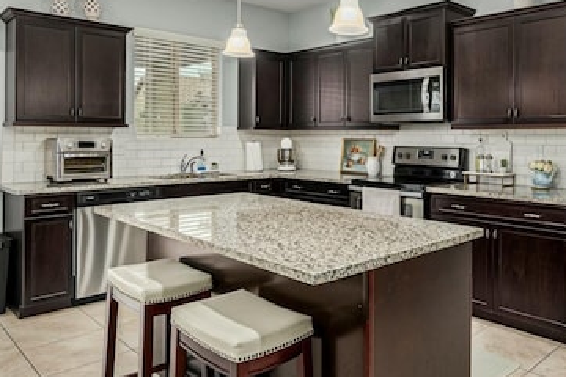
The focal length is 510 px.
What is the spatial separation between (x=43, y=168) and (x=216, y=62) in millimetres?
2001

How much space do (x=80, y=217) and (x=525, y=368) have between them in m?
3.33

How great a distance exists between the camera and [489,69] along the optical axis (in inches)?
144

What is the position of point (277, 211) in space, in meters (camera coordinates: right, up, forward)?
(-0.02, -0.11, 2.68)

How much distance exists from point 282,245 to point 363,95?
3340 mm

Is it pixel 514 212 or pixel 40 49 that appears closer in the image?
pixel 514 212

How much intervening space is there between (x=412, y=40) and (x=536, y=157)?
1.43m

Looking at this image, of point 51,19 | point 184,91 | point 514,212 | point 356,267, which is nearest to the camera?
point 356,267

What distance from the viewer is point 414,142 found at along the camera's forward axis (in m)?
4.72

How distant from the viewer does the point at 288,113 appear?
5.88 m

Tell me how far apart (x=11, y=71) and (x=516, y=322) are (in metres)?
4.20

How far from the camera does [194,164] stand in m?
5.42

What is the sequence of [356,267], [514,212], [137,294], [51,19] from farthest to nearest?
[51,19] → [514,212] → [137,294] → [356,267]

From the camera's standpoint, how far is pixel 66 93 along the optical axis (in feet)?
14.5

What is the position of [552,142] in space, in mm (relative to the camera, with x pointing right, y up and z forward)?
(2072, 348, 3660)

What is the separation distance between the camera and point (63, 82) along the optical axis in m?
4.38

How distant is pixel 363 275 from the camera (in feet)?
5.64

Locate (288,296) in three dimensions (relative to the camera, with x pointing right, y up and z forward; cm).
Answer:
(3, -42, 210)

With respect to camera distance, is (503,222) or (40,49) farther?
(40,49)

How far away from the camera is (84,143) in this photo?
4.45 metres

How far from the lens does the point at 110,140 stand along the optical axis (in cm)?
460

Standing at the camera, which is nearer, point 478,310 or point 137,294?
point 137,294

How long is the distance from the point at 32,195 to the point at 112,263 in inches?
32.4
